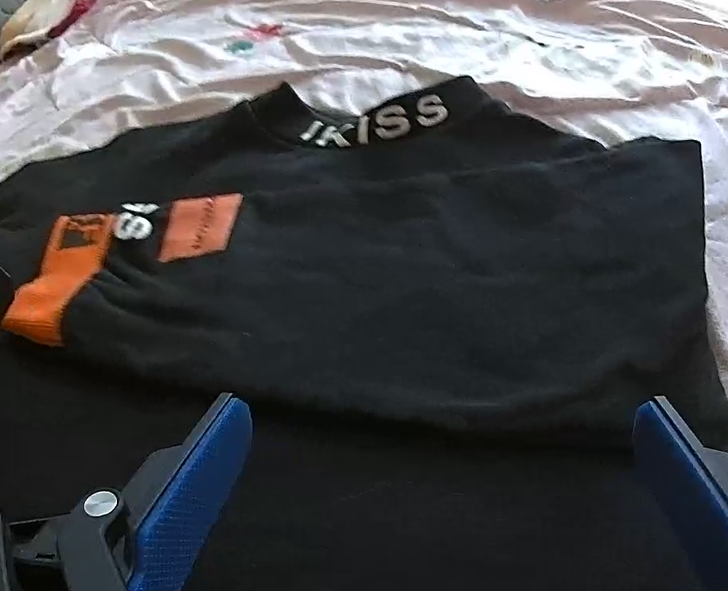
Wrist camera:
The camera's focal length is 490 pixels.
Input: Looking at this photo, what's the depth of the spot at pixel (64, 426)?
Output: 18 cm.
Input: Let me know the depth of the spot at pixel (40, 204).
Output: 28 cm.
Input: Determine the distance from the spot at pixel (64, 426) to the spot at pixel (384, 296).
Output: 15 cm.
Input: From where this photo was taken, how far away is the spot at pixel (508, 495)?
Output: 14 cm.
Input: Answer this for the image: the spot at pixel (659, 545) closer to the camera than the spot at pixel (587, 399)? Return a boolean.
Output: True
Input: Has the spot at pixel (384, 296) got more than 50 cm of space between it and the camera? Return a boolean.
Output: False
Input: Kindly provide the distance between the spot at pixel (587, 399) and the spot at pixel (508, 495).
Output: 4 cm.
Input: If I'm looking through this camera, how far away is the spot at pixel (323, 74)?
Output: 37 cm.
